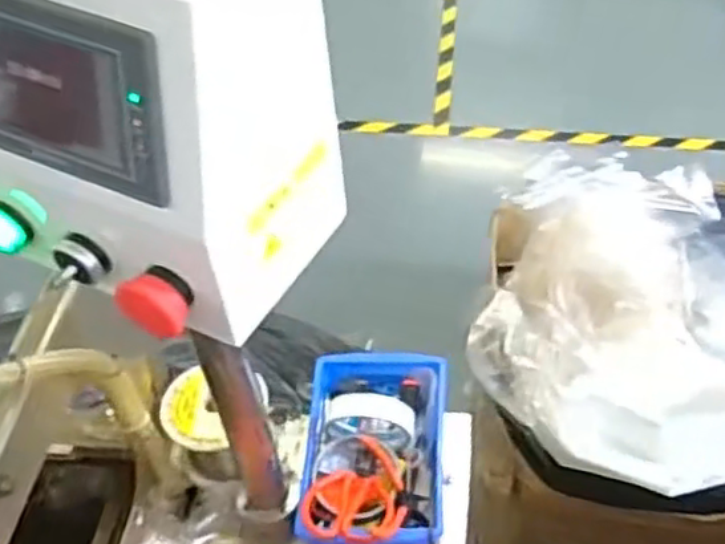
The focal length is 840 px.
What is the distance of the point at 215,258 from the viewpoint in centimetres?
43.7

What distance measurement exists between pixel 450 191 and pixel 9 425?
5.646 feet

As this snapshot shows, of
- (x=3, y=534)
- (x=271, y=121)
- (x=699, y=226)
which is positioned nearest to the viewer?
(x=271, y=121)

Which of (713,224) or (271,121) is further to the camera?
(713,224)

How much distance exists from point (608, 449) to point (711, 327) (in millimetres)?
270

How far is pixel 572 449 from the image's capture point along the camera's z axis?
1047mm

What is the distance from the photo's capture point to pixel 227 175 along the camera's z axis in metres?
0.421

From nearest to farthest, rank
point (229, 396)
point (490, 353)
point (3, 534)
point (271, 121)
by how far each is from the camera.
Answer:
point (271, 121)
point (3, 534)
point (229, 396)
point (490, 353)

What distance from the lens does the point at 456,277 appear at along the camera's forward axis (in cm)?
224.6

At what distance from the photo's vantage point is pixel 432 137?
2.211 meters

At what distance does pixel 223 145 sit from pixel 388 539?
0.448m

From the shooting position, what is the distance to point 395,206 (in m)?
2.286

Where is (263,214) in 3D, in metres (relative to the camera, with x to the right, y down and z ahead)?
(-0.051, -0.031, 0.460)

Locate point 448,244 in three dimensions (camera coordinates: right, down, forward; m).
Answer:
(0.234, -0.073, 2.252)

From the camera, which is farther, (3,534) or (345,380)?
(345,380)

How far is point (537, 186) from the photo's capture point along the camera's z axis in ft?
4.230

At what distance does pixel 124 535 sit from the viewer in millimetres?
795

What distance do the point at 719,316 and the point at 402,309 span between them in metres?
1.208

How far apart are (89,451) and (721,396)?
73.9 cm

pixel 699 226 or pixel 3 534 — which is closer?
pixel 3 534

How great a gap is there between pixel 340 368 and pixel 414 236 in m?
1.437

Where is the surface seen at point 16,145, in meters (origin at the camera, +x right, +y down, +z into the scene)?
(-0.165, -0.061, 0.435)

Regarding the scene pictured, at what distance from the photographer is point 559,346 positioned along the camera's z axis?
3.605ft
